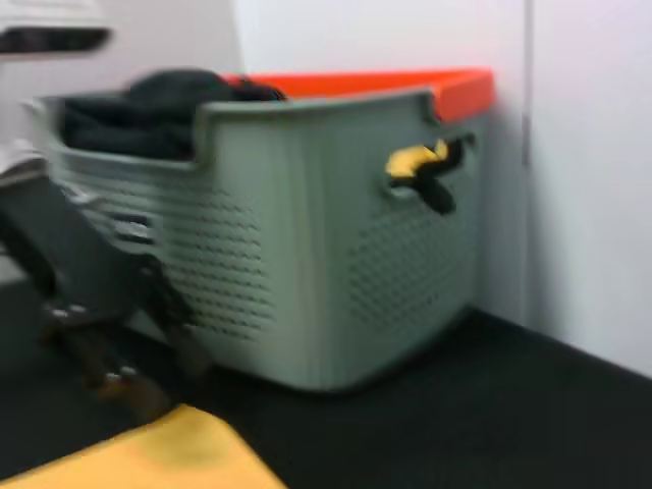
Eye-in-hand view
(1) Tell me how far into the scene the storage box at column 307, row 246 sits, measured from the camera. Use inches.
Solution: 15.2 inches
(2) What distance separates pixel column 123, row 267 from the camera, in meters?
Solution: 0.366 meters
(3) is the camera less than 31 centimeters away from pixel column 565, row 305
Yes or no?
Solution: no
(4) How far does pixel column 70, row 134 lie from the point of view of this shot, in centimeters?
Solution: 51.0 centimeters
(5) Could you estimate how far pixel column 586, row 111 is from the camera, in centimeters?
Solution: 50.8 centimeters
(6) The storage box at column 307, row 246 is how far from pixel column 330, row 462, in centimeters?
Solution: 13.2 centimeters
